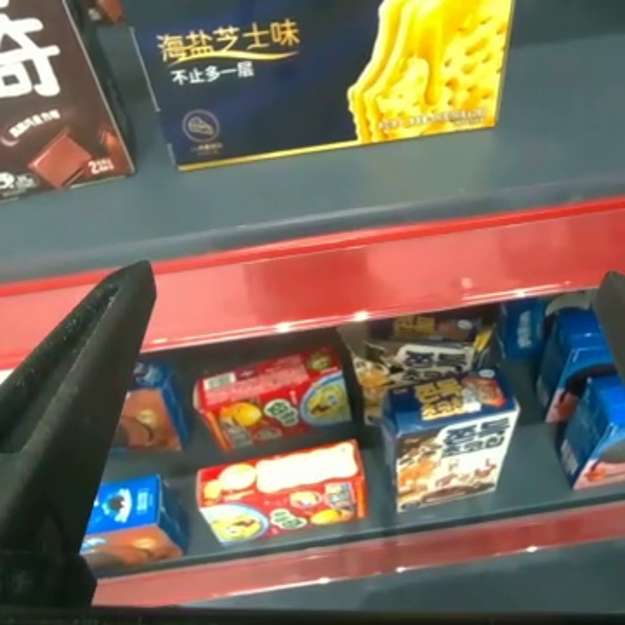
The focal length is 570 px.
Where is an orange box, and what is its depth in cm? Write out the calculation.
Position in the image: (282, 493)
Endpoints: (200, 509), (364, 478)
Size in the image = √((364 − 200)² + (509 − 478)²) = 167 px
Real size ≈ 14.4 cm
Depth = focal length × real size / size in the image = 570 × 14.4 / 167 = 49.1 cm
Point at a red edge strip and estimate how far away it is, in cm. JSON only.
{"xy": [367, 275], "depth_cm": 25.8}
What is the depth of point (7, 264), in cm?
25.1
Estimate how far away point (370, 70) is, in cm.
25.8
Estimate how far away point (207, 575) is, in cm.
54.7
